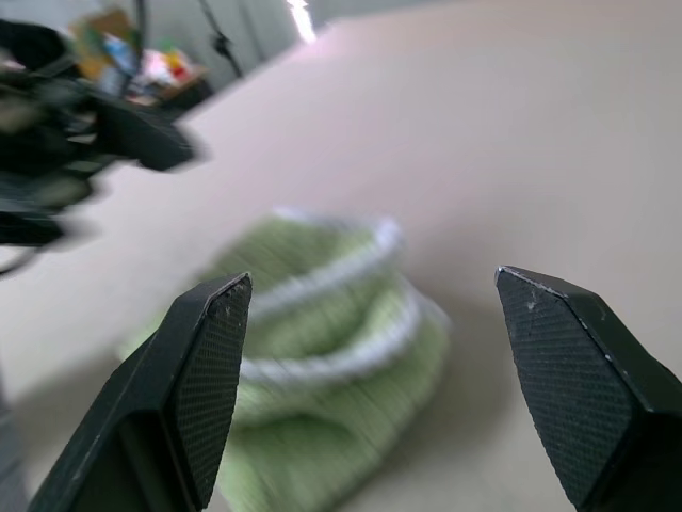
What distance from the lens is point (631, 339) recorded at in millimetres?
66

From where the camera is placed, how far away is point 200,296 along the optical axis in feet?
0.261

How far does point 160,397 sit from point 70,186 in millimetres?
160

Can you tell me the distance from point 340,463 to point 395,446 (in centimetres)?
2.4

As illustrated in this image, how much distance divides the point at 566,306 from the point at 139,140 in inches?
6.76

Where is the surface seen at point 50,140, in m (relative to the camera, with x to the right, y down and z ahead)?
(-0.124, -0.051, 0.175)

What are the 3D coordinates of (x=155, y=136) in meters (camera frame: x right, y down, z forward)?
(-0.076, -0.051, 0.170)

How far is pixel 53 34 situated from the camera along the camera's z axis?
0.185 m

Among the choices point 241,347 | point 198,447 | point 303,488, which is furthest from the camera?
point 303,488

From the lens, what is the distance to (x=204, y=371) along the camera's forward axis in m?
0.069

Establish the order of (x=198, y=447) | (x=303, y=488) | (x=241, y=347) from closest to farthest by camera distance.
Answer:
1. (x=198, y=447)
2. (x=241, y=347)
3. (x=303, y=488)

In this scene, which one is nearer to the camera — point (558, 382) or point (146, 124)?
point (558, 382)

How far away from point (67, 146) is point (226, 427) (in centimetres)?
15.9

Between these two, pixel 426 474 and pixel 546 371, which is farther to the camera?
pixel 426 474

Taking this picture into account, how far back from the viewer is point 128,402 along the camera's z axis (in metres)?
0.058

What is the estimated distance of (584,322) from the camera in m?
0.069

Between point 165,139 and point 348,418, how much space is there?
5.18 inches

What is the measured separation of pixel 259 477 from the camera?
15.4cm

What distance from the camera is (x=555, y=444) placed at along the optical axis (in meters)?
0.077

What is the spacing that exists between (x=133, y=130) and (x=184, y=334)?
0.142 meters

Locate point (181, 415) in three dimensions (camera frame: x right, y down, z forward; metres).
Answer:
(-0.023, 0.023, 0.061)

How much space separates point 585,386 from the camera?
68 mm

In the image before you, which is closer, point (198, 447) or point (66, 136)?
point (198, 447)
